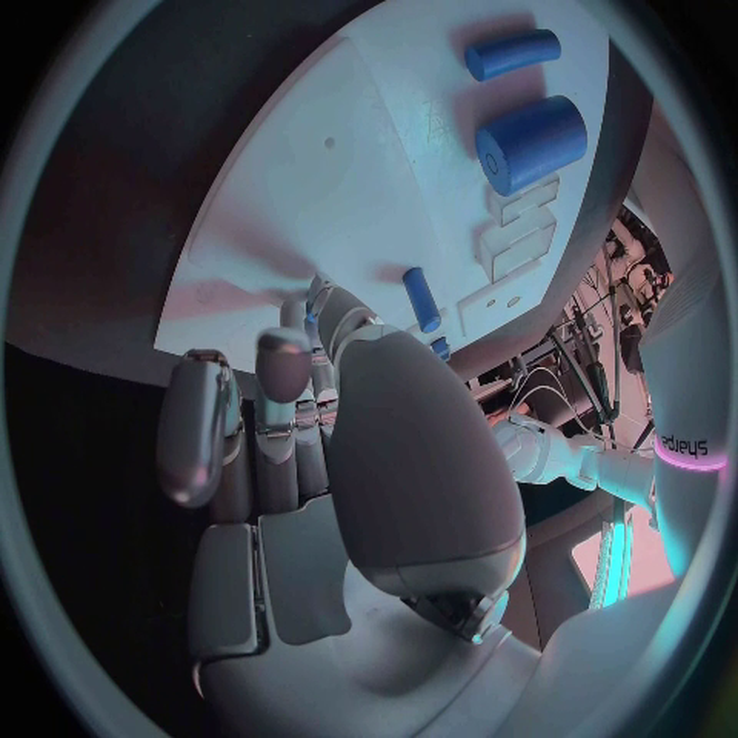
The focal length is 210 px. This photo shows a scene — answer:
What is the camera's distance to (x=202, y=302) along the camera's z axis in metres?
0.123

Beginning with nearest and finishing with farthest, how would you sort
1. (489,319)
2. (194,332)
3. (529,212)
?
(529,212)
(194,332)
(489,319)

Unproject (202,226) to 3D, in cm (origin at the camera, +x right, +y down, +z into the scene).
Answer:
(-8.7, -6.1, 8.1)

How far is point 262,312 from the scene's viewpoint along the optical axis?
5.97 inches

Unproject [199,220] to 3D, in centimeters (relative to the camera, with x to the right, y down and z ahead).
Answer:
(-8.8, -6.3, 7.8)

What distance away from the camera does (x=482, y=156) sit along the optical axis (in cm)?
8.0

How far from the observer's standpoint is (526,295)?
24.4 cm

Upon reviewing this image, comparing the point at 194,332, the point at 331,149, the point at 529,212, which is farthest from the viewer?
the point at 194,332

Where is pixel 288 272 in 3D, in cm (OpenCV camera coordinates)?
(-5.1, -5.2, 12.8)

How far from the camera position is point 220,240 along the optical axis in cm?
9.2

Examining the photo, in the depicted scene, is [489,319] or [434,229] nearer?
[434,229]

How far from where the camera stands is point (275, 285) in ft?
0.434

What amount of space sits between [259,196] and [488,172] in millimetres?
125

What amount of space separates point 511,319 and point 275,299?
1.188 ft

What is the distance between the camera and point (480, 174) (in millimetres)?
96

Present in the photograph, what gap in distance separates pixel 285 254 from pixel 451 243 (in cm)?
12.4

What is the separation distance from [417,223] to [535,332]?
56.4 cm

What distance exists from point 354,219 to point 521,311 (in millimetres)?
332

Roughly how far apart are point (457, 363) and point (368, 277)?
0.360m

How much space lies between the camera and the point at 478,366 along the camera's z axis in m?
0.544

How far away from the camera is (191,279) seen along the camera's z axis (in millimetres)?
103

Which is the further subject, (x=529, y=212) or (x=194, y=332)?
(x=194, y=332)

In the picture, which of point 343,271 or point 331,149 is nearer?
point 331,149
